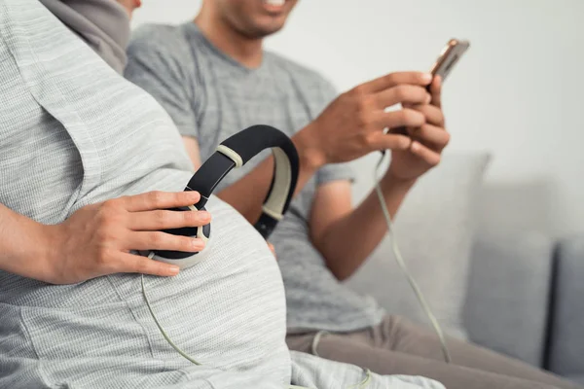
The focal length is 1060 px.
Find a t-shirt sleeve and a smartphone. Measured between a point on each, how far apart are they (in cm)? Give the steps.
T-shirt sleeve: at (164, 79), depth: about 163.6 cm
Smartphone: at (443, 66), depth: about 151.5 cm
Offset in the image plane: about 41.3 cm
Depth offset = 163.6 - 151.5 = 12.1 cm
Straight-line distance = sqrt(offset in the image plane^2 + depth offset^2) = sqrt(41.3^2 + 12.1^2) = 43.0 cm
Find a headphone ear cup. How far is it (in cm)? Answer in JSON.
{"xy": [185, 232], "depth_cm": 115.7}
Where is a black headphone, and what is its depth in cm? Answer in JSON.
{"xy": [222, 166], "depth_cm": 115.7}
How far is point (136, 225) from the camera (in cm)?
114.9
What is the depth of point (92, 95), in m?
1.222
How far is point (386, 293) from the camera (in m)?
1.929
